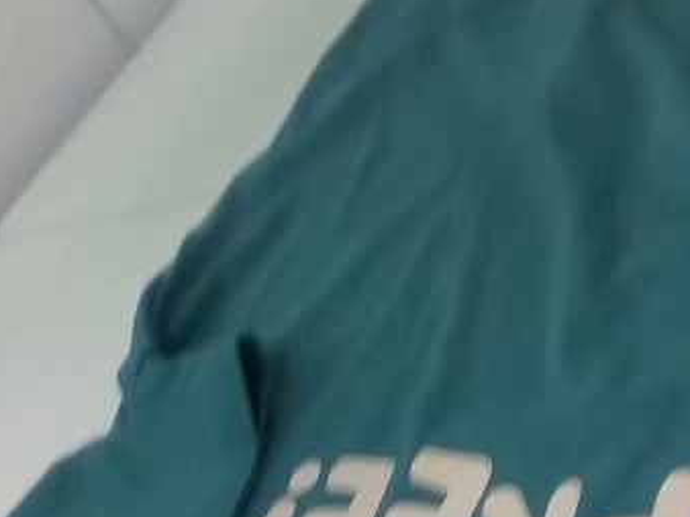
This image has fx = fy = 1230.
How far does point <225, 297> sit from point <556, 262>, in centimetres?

Roughly 19 cm in a straight line.

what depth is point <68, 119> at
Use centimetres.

The depth is 100 cm.

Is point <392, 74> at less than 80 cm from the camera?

yes

